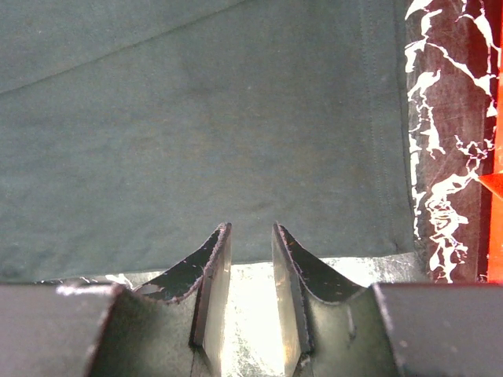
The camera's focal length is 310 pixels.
[INFO] TCP advance needed to reach the black cloth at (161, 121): 4.3 inches
[INFO] end effector lateral offset to the black cloth: Left by 2.7 inches
